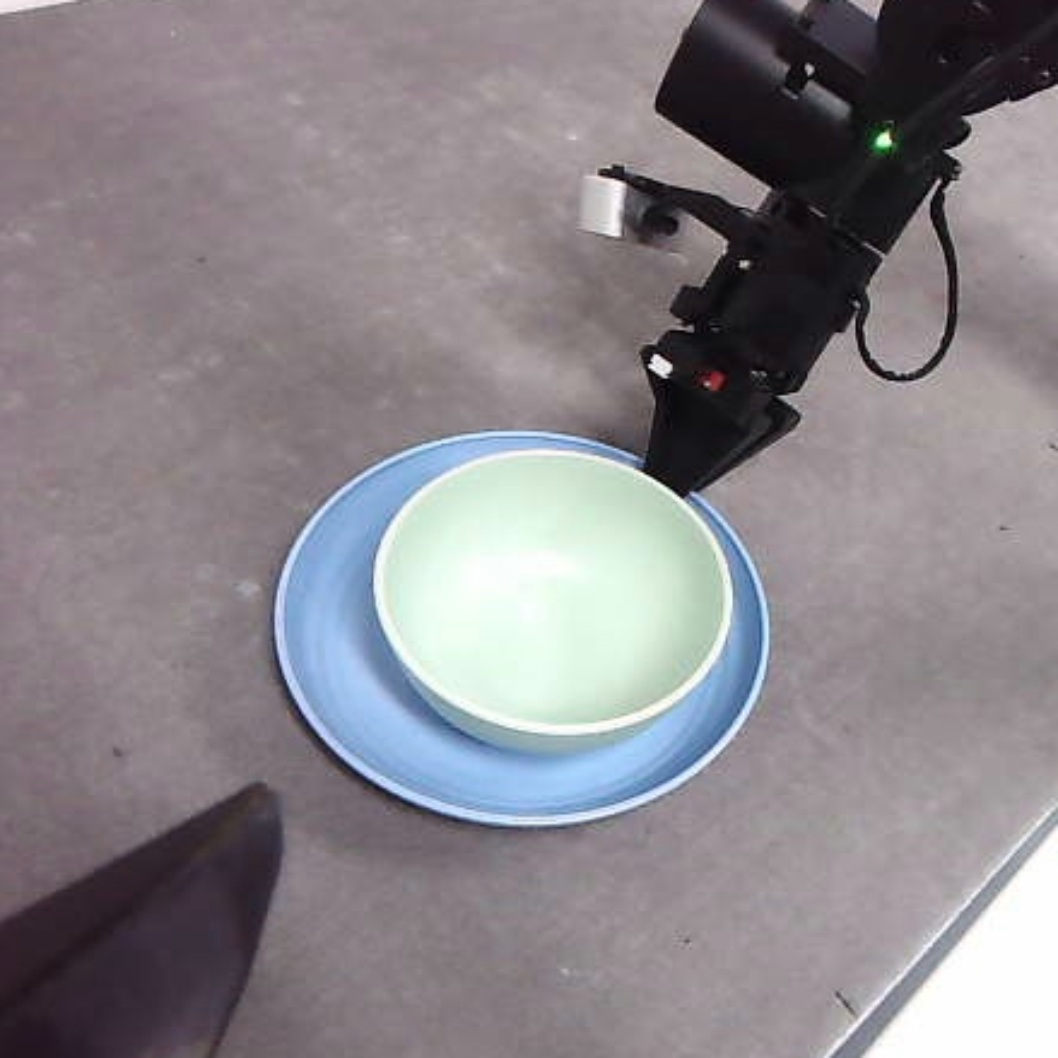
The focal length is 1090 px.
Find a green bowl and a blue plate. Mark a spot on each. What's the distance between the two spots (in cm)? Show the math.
Green bowl: pixel (553, 591), depth ≈ 47.8 cm
Blue plate: pixel (353, 695), depth ≈ 42.8 cm
Gap across the image ≈ 8.1 cm
Depth gap = 47.8 - 42.8 = 5.0 cm
Straight-line distance = √(gap across the image² + depth gap²) = √(8.1² + 5.0²) = 9.5 cm
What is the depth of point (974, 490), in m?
0.577
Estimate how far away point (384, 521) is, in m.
0.480
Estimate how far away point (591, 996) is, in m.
0.378
